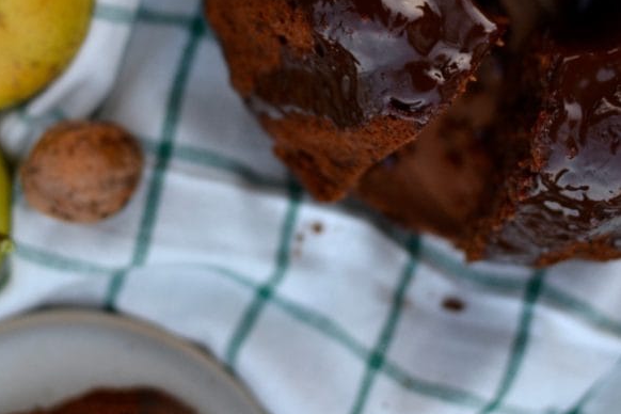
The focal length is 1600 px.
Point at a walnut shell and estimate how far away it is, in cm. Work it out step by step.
Pixel: (81, 170)
Edge pixels: (22, 188), (141, 153)
Size in the image = √((141 - 22)² + (188 - 153)²) = 124 px
Physical size ≈ 3.9 cm
Distance from the camera = focal length · physical size / size in the image = 1600 · 3.9 / 124 = 50.3 cm
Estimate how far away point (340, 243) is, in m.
0.53
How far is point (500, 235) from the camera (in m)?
0.48
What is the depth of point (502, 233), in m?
0.48
